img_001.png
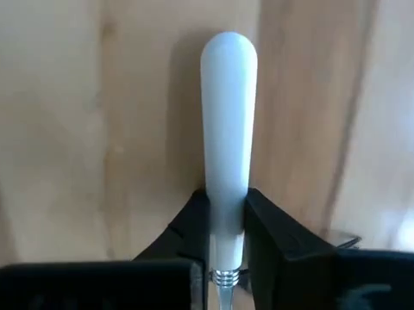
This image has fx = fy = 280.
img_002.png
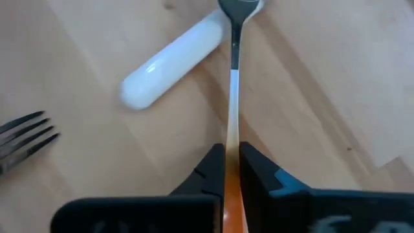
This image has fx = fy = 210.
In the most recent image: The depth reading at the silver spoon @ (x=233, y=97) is 102 millimeters.
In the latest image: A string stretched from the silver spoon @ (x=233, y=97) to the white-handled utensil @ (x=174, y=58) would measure 35 millimeters.
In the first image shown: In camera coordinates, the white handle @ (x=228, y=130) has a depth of 86 millimeters.
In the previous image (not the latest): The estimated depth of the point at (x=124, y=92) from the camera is 89 millimeters.
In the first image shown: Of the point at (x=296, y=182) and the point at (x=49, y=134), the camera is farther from the point at (x=296, y=182).
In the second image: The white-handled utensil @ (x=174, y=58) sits 103 millimeters from the camera.
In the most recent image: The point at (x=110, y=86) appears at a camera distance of 111 millimeters.
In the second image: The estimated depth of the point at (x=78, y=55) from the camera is 111 millimeters.
